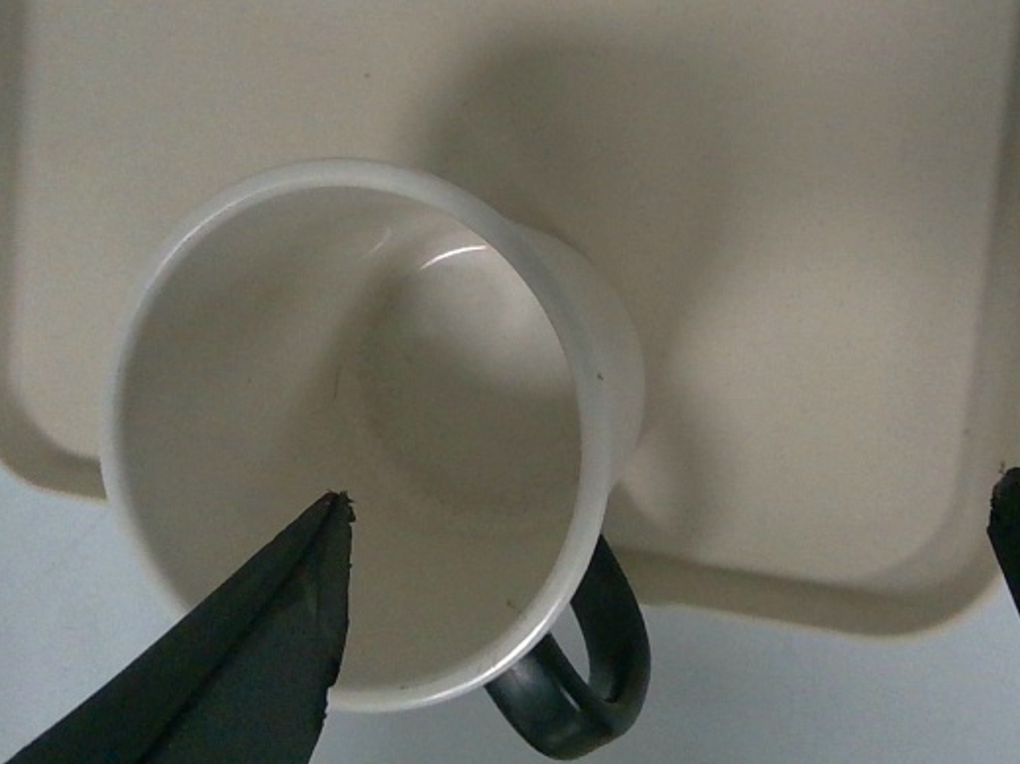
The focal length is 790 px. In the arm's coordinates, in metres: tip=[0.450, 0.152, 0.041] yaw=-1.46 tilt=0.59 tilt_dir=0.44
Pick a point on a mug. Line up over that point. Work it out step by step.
Mug: pixel (348, 330)
Going straight down, the gripper lands at: (688, 420)
Offset right in the image ≈ -0.091 m
Offset up in the image ≈ 0.022 m
Image right, in the arm's axes = (cos(yaw), sin(yaw)) = (cos(-1.46), sin(-1.46)) = (0.111, -0.994)
Image up, in the arm's axes = (-sin(yaw), cos(yaw)) = (0.994, 0.111)
Move = offset right * image right + offset up * image up = -0.091 * (0.111, -0.994) + 0.022 * (0.994, 0.111) = (0.012, 0.093) m
New position = tip + move = (0.450, 0.152) + (0.012, 0.093) = (0.462, 0.245) m
Distance to move = sqrt(0.012^2 + 0.093^2) = 0.094 m
Lined up before moving (within 0.02 m)? 0.094 >= 0.02, so no
